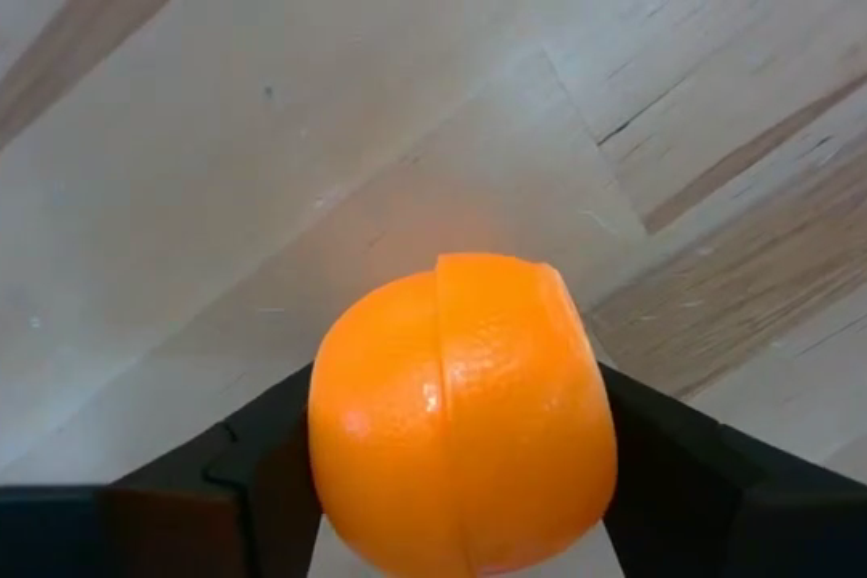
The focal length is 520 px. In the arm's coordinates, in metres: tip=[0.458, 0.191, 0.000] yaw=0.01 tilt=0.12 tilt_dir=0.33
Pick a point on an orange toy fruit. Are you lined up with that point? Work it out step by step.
Orange toy fruit: pixel (459, 419)
Spot straight below the gripper: (464, 384)
Gap right in the image ≈ -0.009 m
Gap up in the image ≈ 0.014 m, after correcting for the viewing angle (in raw pixels, the point is below the landing spot)
Image right, in the arm's axes = (cos(yaw), sin(yaw)) = (cos(0.01), sin(0.01)) = (1.000, 0.010)
Image up, in the arm's axes = (-sin(yaw), cos(yaw)) = (-0.010, 1.000)
Move = gap right · image right + gap up · image up = -0.009 · (1.000, 0.010) + 0.014 · (-0.010, 1.000) = (-0.009, 0.014) m
Target = tip + move = (0.458, 0.191) + (-0.009, 0.014) = (0.449, 0.205) m
Distance to move = √((-0.009)² + 0.014²) = 0.017 m
Lined up (within 0.02 m)? 0.017 < 0.02, so yes
